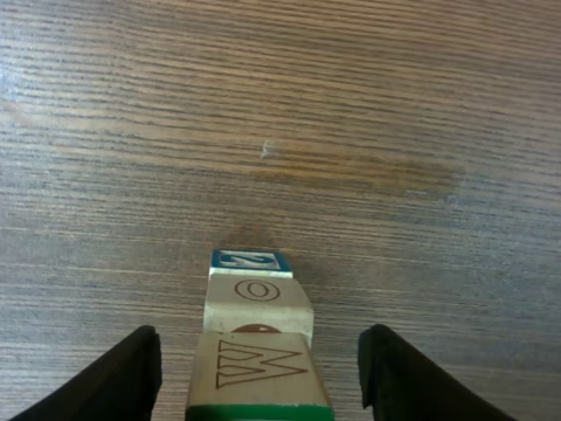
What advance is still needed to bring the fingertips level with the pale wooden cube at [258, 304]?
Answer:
Approximately 1.2 cm.
